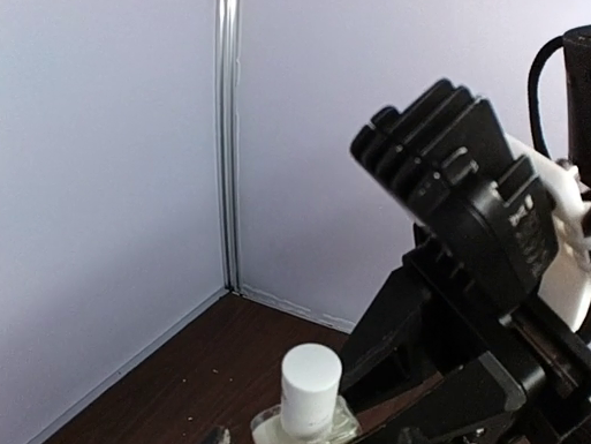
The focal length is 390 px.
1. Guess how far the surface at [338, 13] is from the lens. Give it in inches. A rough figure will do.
24 in or so.
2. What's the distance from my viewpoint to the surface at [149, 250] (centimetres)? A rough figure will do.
I'd say 68 cm.
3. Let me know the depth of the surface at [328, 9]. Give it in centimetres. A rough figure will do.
The surface at [328, 9] sits about 61 cm away.
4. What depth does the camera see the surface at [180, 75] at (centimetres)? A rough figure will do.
It's 66 cm away.
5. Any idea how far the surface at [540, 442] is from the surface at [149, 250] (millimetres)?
Somewhere around 680 mm.
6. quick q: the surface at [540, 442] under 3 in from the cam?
no
